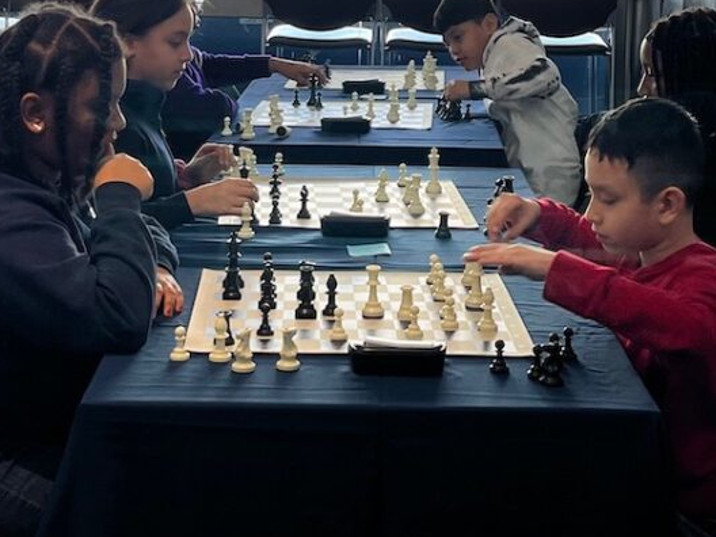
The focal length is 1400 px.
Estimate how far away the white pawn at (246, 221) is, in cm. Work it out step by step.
Edges: (248, 202), (244, 240)
Actual span ≈ 7.6 cm
Span in the image = sqrt((248 - 244)^2 + (240 - 202)^2) = 38 px
Distance from the camera = focal length * actual span / span in the image = 1400 * 7.6 / 38 = 280.0 cm
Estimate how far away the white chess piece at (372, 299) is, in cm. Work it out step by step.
Edges: (372, 264), (372, 320)
Actual span ≈ 8.8 cm
Span in the image = 320 - 264 = 56 px
Distance from the camera = focal length * actual span / span in the image = 1400 * 8.8 / 56 = 220.0 cm
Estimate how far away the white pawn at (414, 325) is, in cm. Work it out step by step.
Edges: (413, 304), (415, 340)
Actual span ≈ 5.3 cm
Span in the image = sqrt((415 - 413)^2 + (340 - 304)^2) = 36 px
Distance from the camera = focal length * actual span / span in the image = 1400 * 5.3 / 36 = 206.1 cm
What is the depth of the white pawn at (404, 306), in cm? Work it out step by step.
Edges: (409, 285), (402, 324)
Actual span ≈ 6.0 cm
Span in the image = sqrt((409 - 402)^2 + (324 - 285)^2) = 40 px
Distance from the camera = focal length * actual span / span in the image = 1400 * 6.0 / 40 = 210.0 cm
